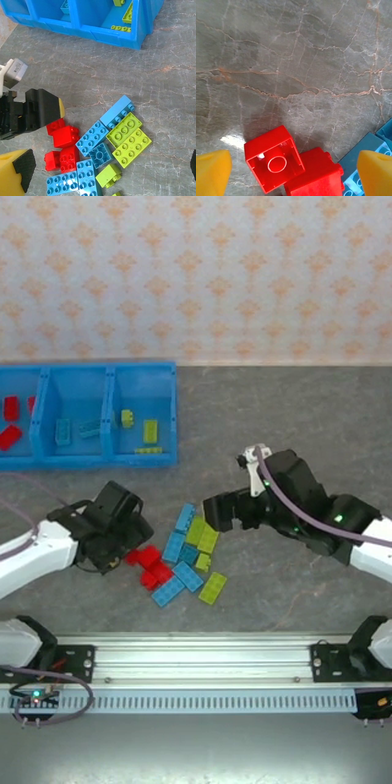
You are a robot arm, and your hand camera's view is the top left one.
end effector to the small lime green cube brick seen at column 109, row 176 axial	10.0 centimeters
